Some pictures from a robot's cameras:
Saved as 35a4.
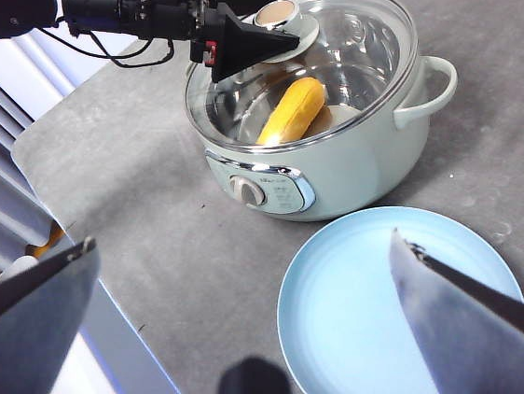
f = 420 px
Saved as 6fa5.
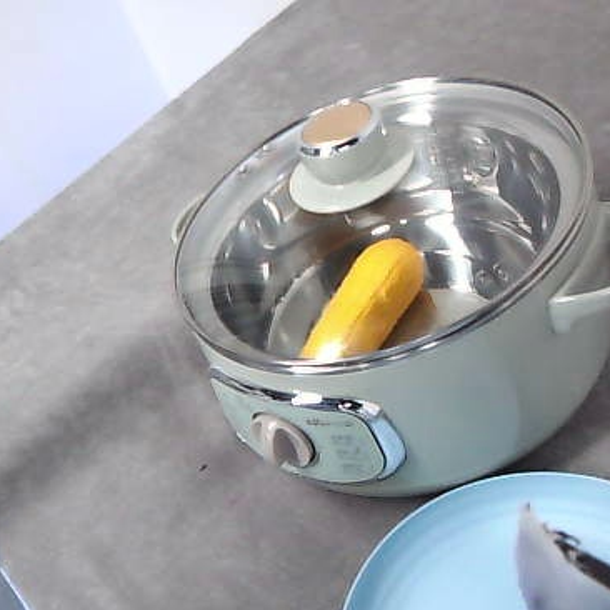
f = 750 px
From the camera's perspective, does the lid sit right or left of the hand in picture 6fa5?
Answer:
Right
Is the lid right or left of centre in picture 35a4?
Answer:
Right
